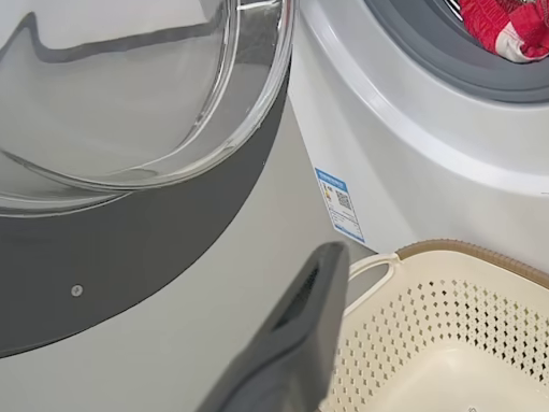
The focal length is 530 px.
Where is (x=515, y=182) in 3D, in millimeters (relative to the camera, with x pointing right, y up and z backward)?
(204, 21, -426)

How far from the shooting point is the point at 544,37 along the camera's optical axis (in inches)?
16.68

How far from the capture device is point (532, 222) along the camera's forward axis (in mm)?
424

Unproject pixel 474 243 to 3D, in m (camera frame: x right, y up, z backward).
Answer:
(0.200, -0.039, -0.514)

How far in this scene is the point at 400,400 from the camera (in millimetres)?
550

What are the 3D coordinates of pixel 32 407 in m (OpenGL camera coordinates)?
(-0.281, -0.242, -0.730)

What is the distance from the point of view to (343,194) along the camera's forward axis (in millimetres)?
692

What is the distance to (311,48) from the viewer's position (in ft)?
1.88

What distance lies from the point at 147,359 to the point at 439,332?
37.2cm

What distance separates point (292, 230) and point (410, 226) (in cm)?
28.9

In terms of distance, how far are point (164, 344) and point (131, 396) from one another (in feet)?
0.24

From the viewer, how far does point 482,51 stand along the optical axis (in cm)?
45.1

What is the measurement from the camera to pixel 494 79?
0.41m

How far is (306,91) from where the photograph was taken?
0.63 m

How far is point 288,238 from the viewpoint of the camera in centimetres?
84.6

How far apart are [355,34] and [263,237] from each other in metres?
0.42
